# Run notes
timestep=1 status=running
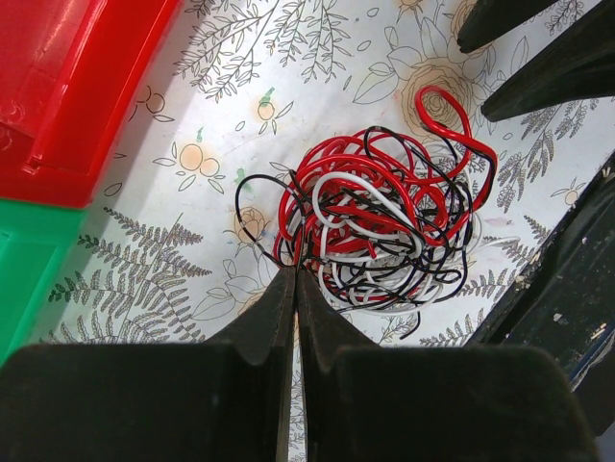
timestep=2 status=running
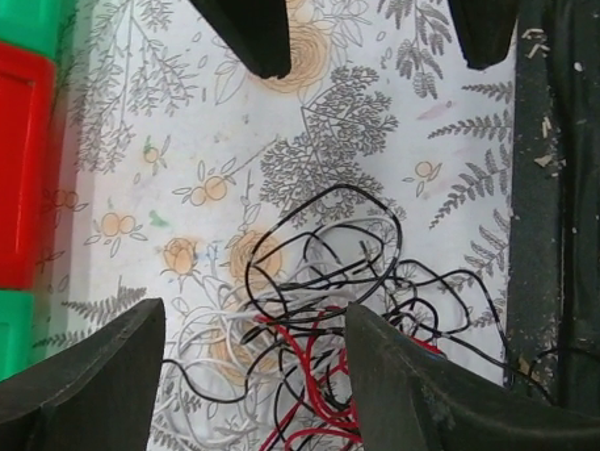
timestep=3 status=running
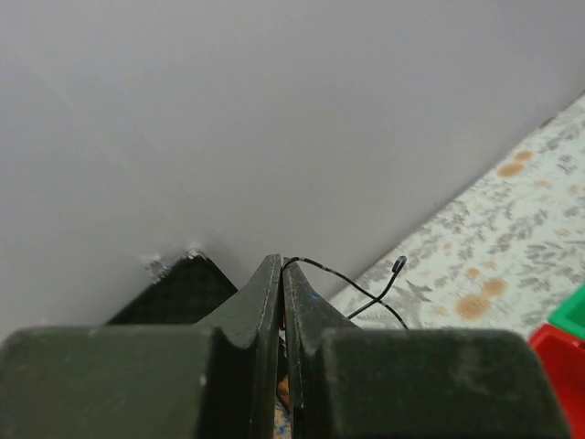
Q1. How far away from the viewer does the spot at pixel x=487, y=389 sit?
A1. It's about 30 millimeters away.

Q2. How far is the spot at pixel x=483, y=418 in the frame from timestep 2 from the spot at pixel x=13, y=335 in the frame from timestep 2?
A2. Close to 228 millimeters.

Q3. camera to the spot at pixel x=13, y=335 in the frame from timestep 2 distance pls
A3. Its depth is about 230 millimeters.

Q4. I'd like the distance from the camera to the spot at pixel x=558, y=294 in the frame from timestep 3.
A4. Roughly 419 millimeters from the viewpoint.

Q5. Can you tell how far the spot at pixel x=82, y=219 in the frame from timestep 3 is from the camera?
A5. About 439 millimeters from the camera.

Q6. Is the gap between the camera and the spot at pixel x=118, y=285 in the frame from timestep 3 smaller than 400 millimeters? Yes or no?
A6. no

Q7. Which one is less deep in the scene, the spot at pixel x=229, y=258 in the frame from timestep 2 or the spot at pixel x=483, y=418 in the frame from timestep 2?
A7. The spot at pixel x=483, y=418 in the frame from timestep 2 is the nearer one.

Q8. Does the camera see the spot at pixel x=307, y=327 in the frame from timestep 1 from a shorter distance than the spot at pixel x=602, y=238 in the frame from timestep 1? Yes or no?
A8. yes

